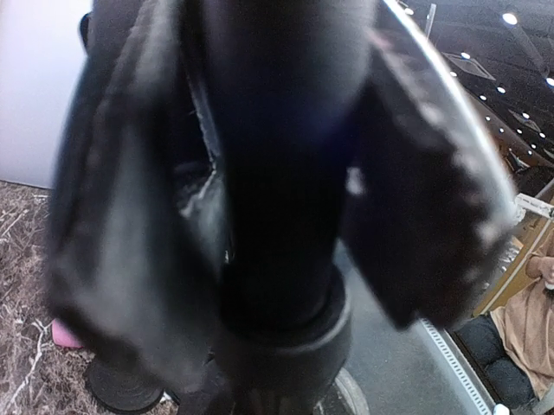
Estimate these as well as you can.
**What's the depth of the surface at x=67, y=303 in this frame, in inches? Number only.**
1.2

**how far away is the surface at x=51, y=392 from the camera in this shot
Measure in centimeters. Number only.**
26.2

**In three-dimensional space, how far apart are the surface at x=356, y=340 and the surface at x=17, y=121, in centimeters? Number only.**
97.1

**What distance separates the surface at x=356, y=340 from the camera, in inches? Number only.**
21.4

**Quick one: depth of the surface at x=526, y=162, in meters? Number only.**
3.334

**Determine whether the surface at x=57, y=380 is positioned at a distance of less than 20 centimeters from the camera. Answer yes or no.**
No.

